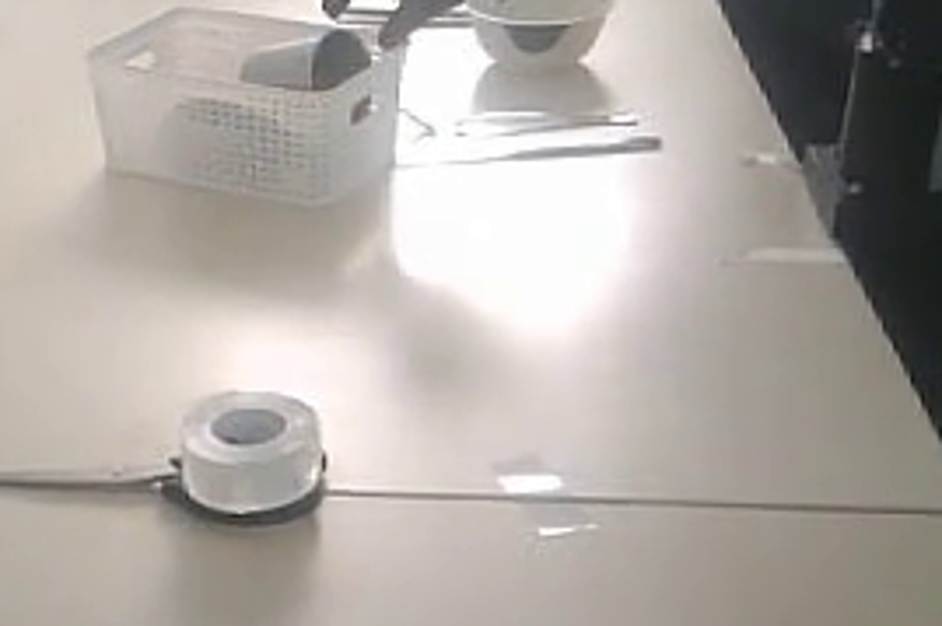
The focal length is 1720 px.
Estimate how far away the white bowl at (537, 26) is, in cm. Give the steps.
Real size ≈ 9.5 cm
Edges: (474, 26), (604, 26)
Size in pixels = 604 - 474 = 130 px
Depth = focal length * real size / size in pixels = 1720 * 9.5 / 130 = 125.7 cm
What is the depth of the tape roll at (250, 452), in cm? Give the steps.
Real size ≈ 6.6 cm
Edges: (180, 456), (323, 456)
Size in pixels = 323 - 180 = 143 px
Depth = focal length * real size / size in pixels = 1720 * 6.6 / 143 = 79.4 cm
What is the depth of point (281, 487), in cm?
79.2
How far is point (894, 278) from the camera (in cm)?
101.0
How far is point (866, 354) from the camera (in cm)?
89.1
